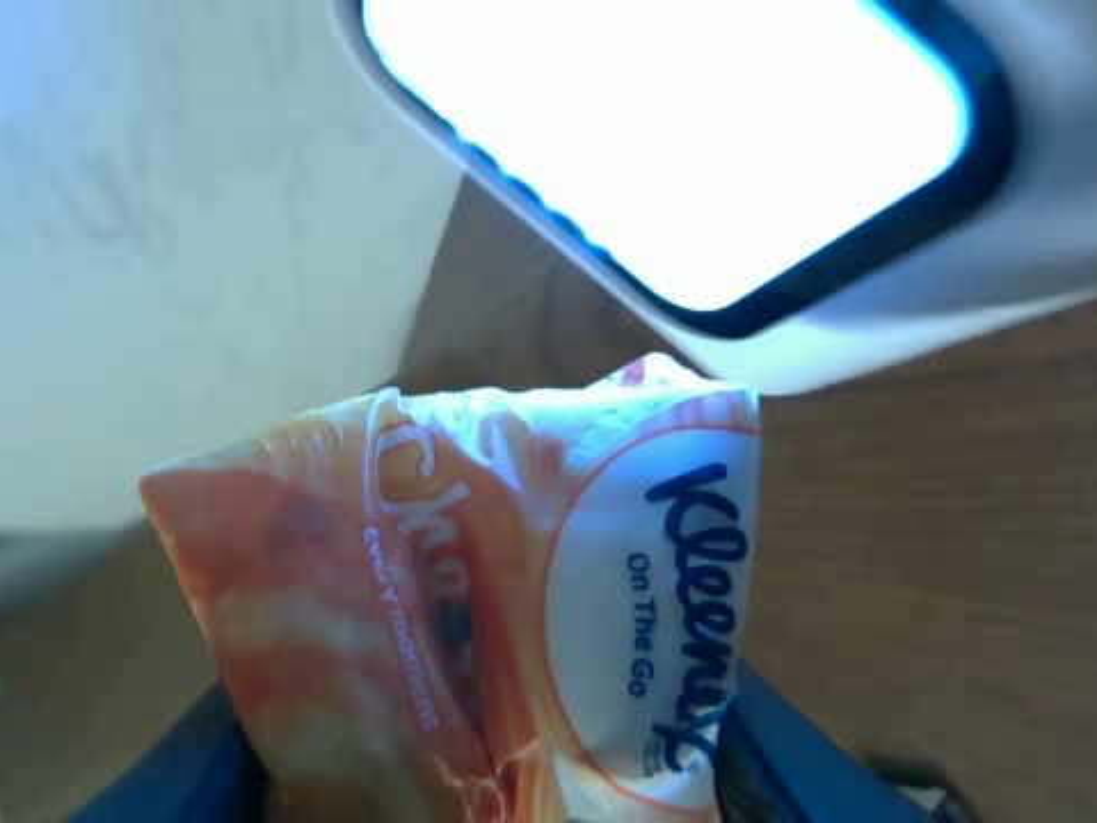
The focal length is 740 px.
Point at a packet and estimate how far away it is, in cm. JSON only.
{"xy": [462, 556], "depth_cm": 6.7}
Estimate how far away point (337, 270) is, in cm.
36.0
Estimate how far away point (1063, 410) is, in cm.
13.7
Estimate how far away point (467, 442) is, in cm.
6.8
